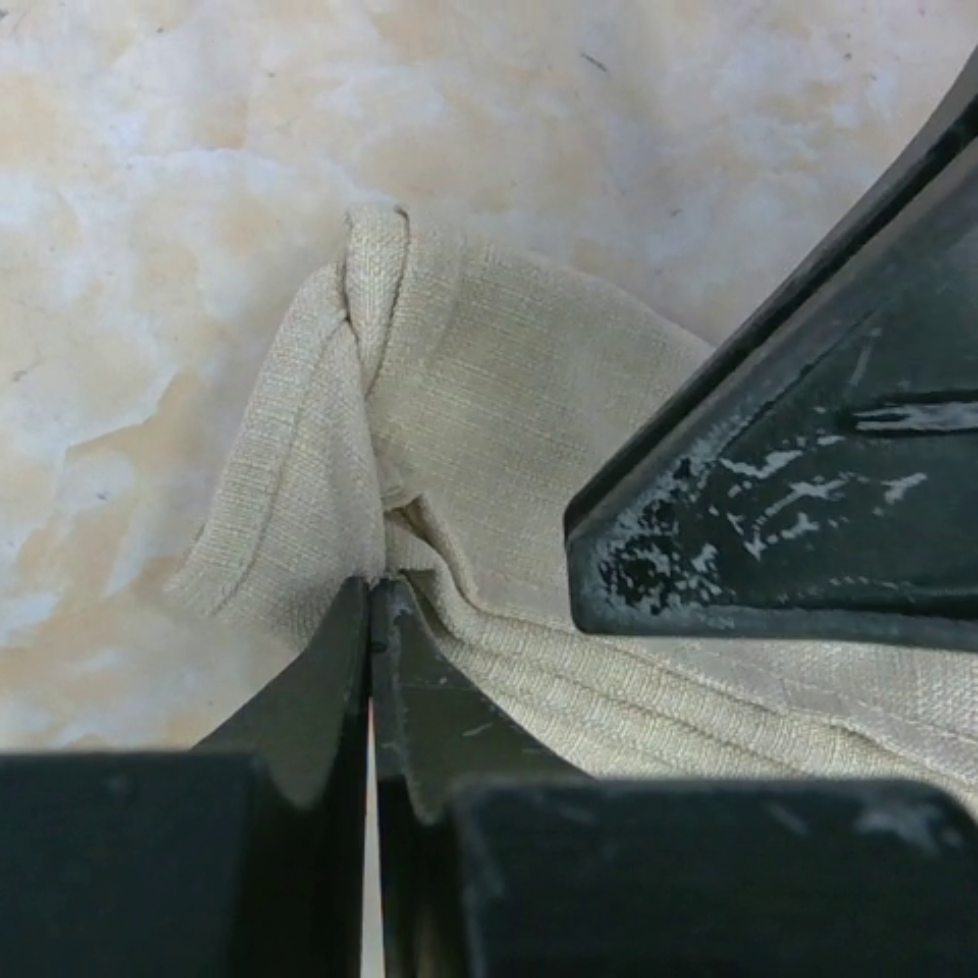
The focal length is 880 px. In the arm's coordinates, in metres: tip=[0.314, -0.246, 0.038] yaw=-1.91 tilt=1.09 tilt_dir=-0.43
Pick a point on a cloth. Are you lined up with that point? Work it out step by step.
Cloth: at (477, 418)
Going straight down, the gripper lands at: (355, 613)
Gap right in the image ≈ 0.020 m
Gap up in the image ≈ 0.036 m
Image right, in the arm's axes = (cos(yaw), sin(yaw)) = (cos(-1.91), sin(-1.91)) = (-0.333, -0.943)
Image up, in the arm's axes = (-sin(yaw), cos(yaw)) = (0.943, -0.333)
Move = gap right × image right + gap up × image up = 0.020 × (-0.333, -0.943) + 0.036 × (0.943, -0.333) = (0.027, -0.031) m
New position = tip + move = (0.314, -0.246) + (0.027, -0.031) = (0.341, -0.277) m
Length of the move = √(0.027² + (-0.031)²) = 0.041 m
Lined up (within 0.02 m)? 0.041 ≥ 0.02, so no
